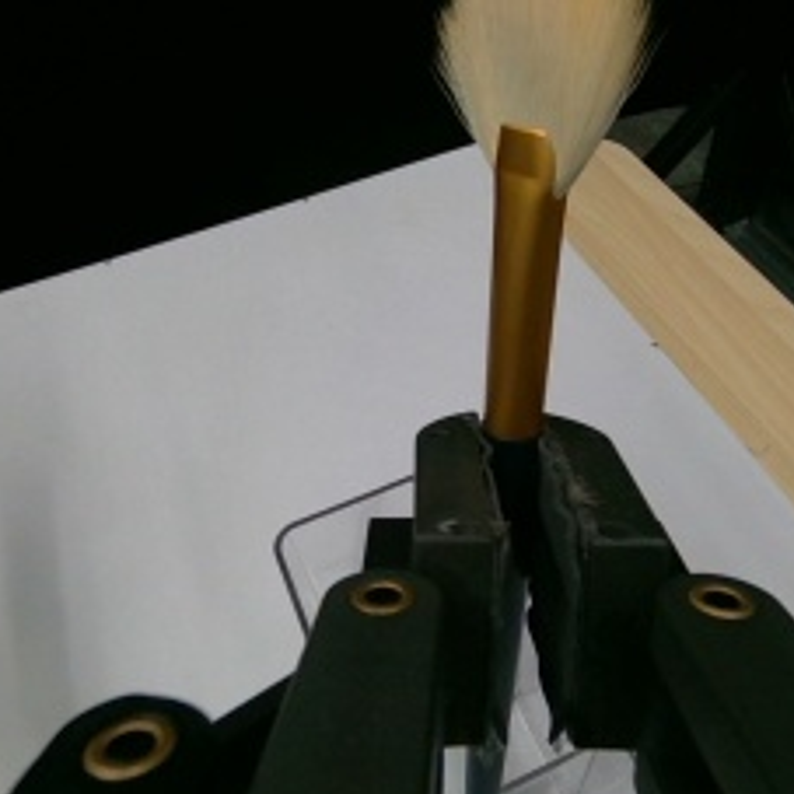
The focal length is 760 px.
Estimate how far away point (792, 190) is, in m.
1.329
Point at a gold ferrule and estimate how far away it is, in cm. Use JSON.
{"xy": [529, 211], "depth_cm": 8.2}
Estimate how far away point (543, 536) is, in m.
0.089
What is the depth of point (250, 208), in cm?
53.8
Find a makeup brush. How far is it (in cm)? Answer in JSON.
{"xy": [540, 61], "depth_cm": 7.7}
